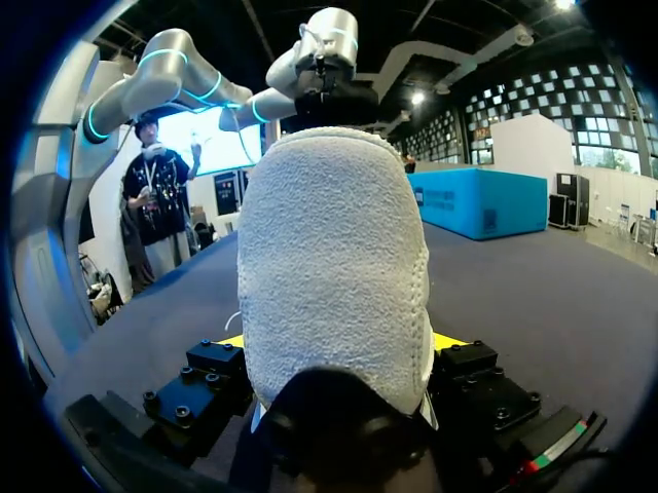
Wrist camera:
Compare the depth of pixel [523, 196] and pixel [410, 247]; which is closer to the camera? -> In the comparison between pixel [523, 196] and pixel [410, 247], the closer to the camera is pixel [410, 247].
Compare the depth of pixel [235, 327] and pixel [226, 155]; which is closer to the camera? -> In the comparison between pixel [235, 327] and pixel [226, 155], the closer to the camera is pixel [235, 327].
Compare the depth of pixel [477, 134] and pixel [512, 135]; which is closer to the camera? -> In the comparison between pixel [477, 134] and pixel [512, 135], the closer to the camera is pixel [512, 135].
Based on this photo, what's the distance between pixel [226, 155] and pixel [410, 247]? A rough figure will do. -> From pixel [226, 155] to pixel [410, 247] it is 1981 millimeters.
Using depth, how far is pixel [235, 327] from pixel [512, 135]? A rough figure will do. -> Between pixel [235, 327] and pixel [512, 135], the distance is 6086 millimeters.
